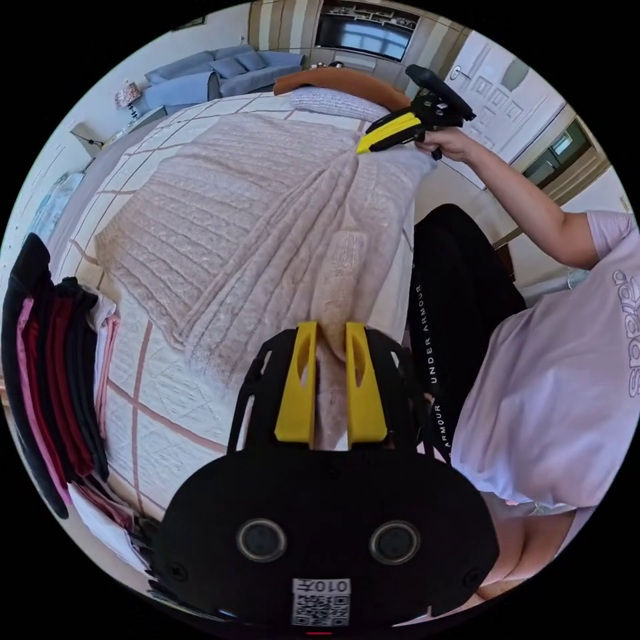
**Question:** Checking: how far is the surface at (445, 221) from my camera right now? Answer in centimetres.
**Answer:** 34.4cm

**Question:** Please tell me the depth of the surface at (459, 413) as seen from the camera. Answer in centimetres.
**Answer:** 26.2cm

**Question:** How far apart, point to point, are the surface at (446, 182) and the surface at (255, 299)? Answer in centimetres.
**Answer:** 201.2cm

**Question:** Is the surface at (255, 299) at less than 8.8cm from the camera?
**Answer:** no

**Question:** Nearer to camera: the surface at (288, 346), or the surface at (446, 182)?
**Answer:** the surface at (288, 346)

